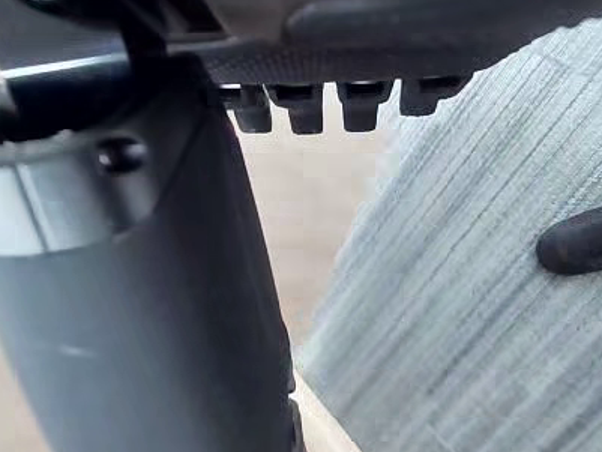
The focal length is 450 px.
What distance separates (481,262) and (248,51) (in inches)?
23.29

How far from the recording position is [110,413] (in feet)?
0.23

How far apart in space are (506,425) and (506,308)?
14.7 centimetres

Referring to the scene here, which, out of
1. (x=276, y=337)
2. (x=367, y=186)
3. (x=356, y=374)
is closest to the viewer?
(x=276, y=337)

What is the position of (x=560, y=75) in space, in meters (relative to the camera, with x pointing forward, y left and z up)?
(0.545, -0.323, 0.187)

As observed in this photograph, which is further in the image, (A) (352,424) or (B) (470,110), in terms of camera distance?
(A) (352,424)

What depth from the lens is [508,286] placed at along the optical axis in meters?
0.58

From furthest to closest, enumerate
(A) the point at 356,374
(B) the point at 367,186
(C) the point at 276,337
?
(A) the point at 356,374, (B) the point at 367,186, (C) the point at 276,337

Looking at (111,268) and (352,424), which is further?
(352,424)

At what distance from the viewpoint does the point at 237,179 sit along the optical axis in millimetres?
76

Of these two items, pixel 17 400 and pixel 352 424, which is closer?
pixel 17 400

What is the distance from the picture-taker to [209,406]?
74mm

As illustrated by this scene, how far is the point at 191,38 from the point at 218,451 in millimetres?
65

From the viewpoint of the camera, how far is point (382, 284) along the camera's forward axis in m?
0.68

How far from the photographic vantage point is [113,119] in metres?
0.06

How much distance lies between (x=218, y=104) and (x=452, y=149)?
1.968 feet

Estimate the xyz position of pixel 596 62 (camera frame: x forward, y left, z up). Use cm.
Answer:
(52.3, -35.5, 19.6)

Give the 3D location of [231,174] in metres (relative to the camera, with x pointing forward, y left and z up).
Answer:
(0.073, 0.011, 0.008)

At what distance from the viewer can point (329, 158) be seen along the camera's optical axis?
0.52 metres

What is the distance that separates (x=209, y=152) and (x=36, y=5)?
27 mm

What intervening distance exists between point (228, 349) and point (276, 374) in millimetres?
17

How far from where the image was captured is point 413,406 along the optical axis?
0.65 m

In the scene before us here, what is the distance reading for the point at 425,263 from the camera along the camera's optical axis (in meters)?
0.64
